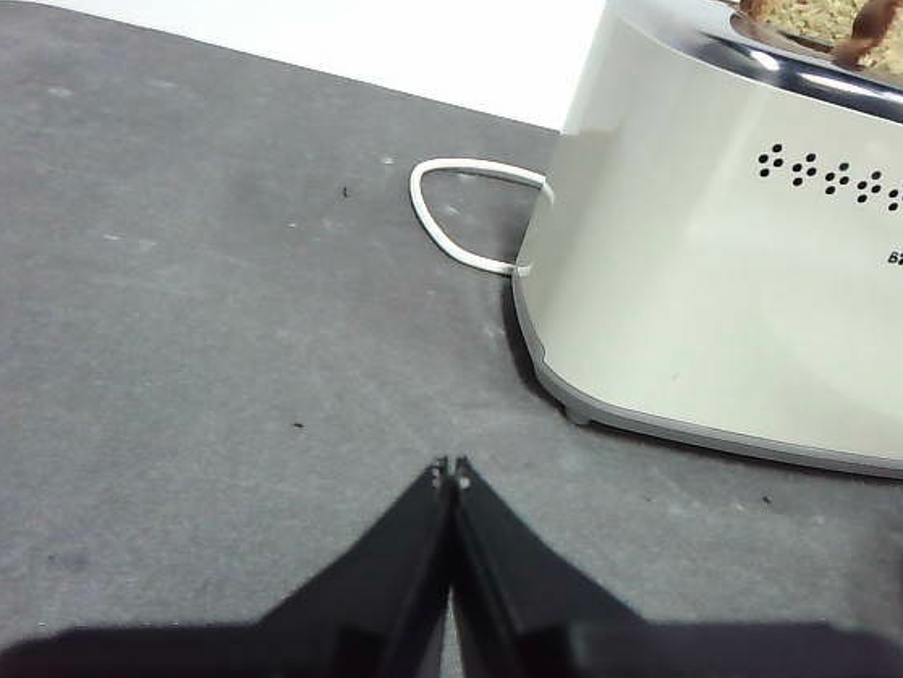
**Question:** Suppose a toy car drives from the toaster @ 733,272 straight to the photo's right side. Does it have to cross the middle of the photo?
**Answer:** no

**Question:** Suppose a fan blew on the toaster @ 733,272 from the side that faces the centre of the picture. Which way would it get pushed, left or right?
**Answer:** right

